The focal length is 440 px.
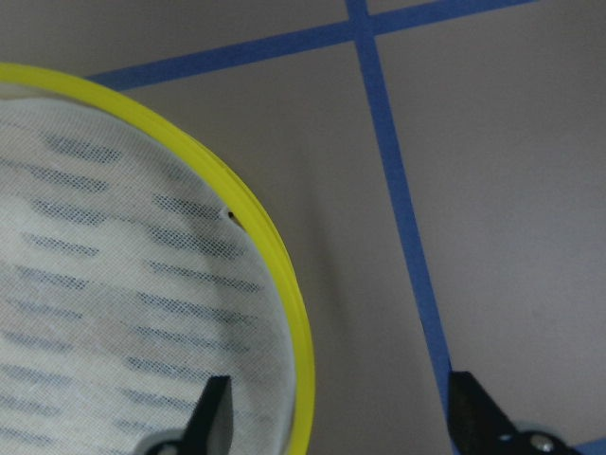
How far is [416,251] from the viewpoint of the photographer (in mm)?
218

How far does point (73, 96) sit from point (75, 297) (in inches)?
3.25

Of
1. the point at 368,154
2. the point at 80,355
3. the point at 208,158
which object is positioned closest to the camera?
the point at 208,158

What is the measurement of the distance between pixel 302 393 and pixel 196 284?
6.3 cm

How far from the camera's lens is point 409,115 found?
8.38 inches

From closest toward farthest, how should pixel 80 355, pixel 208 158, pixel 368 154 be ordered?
pixel 208 158 → pixel 80 355 → pixel 368 154

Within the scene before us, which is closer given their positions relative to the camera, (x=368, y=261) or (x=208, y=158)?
(x=208, y=158)

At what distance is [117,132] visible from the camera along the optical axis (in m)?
0.176

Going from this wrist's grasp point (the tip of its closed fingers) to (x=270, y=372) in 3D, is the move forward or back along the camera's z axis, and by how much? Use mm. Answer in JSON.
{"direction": "forward", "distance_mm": 29}

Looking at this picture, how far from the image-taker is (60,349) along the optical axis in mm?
185

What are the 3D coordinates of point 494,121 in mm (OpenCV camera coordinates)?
(92, -51, 216)

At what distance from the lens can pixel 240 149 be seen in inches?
8.20

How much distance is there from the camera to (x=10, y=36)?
198mm

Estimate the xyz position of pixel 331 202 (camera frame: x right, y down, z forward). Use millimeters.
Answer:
(11, -11, 213)

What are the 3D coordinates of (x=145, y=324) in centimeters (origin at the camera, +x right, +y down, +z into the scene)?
(-7.0, 4.3, 18.7)

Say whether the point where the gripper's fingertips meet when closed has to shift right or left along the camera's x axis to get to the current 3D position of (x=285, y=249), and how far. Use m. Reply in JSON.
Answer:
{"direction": "left", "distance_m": 0.022}

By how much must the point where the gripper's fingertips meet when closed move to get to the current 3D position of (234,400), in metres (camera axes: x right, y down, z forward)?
(-0.043, 0.017, 0.031)

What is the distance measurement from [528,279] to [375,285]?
7.9cm

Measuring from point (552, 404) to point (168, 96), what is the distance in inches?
9.77

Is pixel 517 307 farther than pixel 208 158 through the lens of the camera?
Yes

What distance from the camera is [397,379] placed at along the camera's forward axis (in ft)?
0.725

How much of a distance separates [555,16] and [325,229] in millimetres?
154

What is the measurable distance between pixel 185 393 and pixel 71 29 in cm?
17.2

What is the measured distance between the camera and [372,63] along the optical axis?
0.210 m

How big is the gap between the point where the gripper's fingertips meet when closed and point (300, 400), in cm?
2.5

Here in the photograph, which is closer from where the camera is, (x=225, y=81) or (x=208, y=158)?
(x=208, y=158)

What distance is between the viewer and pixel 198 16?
0.203 m
